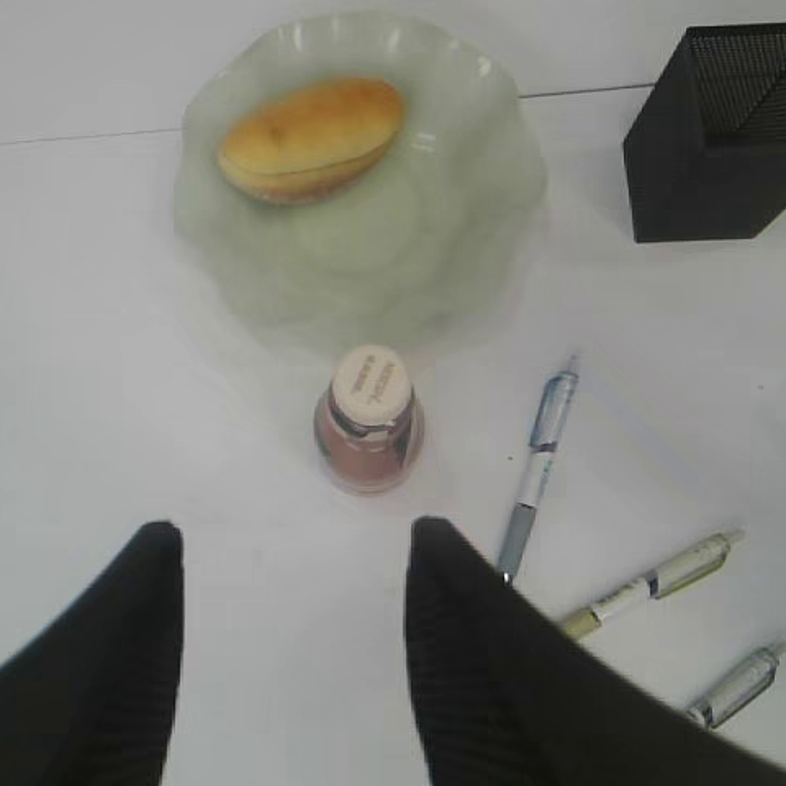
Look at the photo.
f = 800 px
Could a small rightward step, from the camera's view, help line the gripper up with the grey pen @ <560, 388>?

yes

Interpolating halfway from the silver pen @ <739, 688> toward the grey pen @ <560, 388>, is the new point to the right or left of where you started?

left

